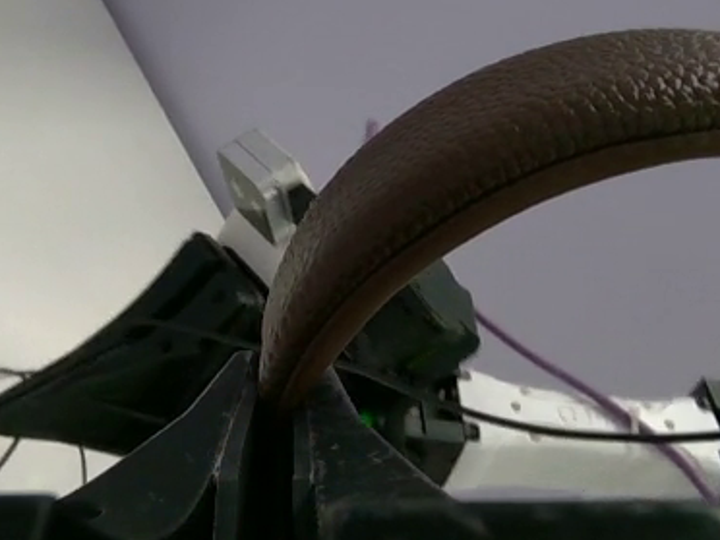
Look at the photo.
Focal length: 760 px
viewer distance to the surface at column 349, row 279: 10.6 cm
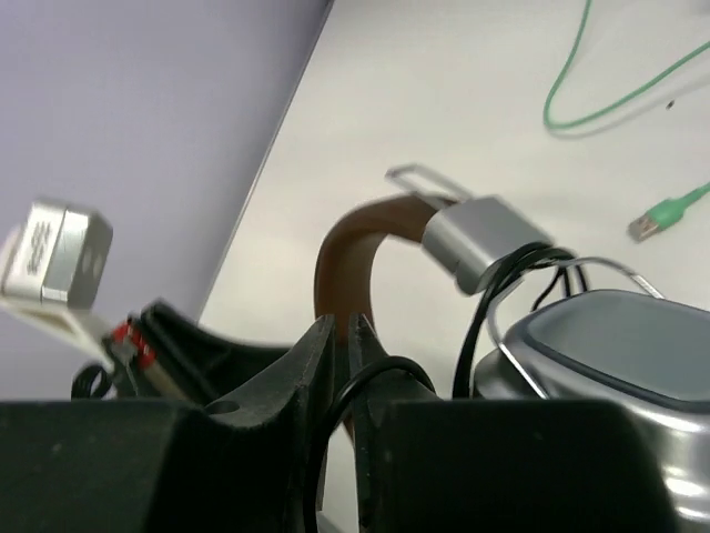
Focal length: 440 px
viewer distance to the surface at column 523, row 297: 31.4 cm
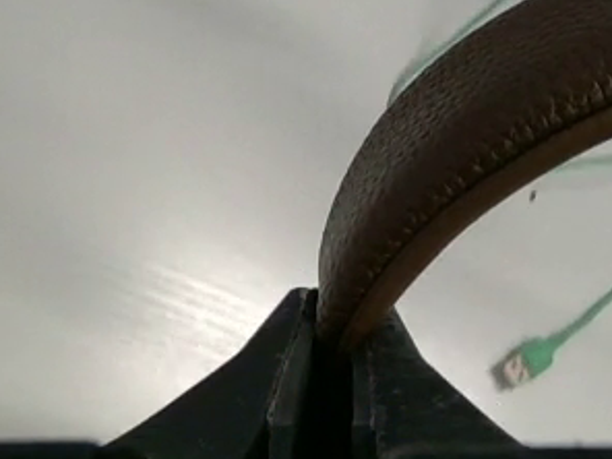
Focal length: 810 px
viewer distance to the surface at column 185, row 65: 34.3 cm
